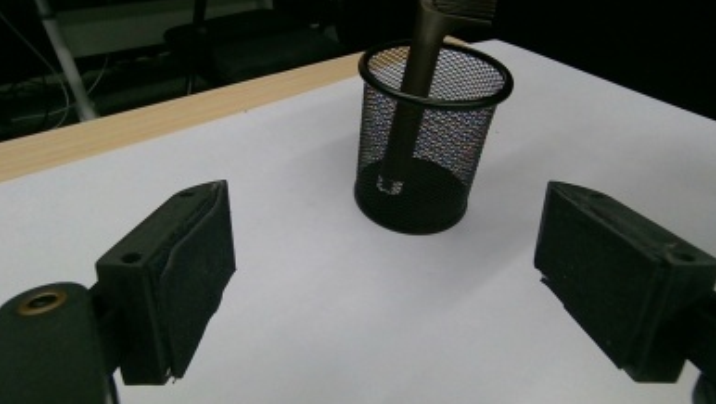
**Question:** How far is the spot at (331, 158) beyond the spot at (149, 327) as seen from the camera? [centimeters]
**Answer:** 26.0 cm.

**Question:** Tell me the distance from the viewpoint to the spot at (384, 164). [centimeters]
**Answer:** 24.4 cm.

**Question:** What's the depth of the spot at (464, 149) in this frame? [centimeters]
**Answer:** 23.2 cm.

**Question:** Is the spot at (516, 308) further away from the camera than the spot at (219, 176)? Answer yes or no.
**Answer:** No.

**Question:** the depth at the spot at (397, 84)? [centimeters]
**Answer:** 27.3 cm.

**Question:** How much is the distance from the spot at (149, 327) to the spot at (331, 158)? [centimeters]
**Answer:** 26.6 cm.

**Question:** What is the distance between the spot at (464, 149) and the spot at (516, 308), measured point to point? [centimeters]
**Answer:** 9.6 cm.

